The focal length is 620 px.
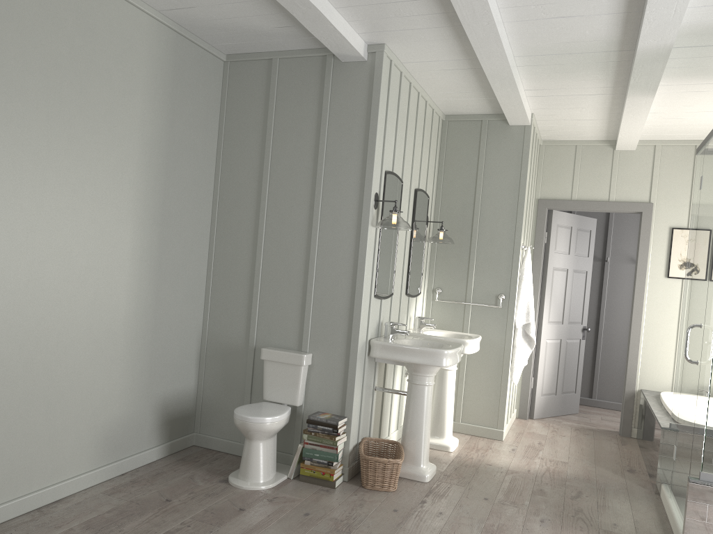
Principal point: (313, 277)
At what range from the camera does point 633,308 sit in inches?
226

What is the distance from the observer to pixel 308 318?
404 centimetres

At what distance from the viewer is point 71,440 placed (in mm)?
3325

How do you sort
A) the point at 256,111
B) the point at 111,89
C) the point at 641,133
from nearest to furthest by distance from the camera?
1. the point at 111,89
2. the point at 256,111
3. the point at 641,133

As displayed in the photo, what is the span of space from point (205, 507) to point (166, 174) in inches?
78.4

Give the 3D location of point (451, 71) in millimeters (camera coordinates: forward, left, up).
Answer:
(4280, -962, 1426)

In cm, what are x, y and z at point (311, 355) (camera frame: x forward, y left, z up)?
(401, 1, -52)

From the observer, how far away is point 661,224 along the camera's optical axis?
224 inches

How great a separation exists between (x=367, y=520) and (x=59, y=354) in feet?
6.12

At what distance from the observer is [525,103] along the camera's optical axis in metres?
4.69

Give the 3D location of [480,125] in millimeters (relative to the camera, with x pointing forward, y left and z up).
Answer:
(5352, -1451, 1316)

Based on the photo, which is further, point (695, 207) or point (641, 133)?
point (641, 133)

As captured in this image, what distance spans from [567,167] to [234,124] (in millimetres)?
3483

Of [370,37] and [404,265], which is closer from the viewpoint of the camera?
[370,37]

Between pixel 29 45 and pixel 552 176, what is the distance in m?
4.87

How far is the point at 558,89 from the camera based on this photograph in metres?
4.47

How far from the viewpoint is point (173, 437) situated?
4179mm

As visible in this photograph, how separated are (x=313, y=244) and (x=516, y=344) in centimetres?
232

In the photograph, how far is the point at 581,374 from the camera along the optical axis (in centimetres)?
659

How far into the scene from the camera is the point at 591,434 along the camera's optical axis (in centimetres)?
575

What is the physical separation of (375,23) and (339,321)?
5.93 feet

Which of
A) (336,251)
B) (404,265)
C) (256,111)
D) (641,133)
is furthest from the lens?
(641,133)

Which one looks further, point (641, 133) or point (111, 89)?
point (641, 133)
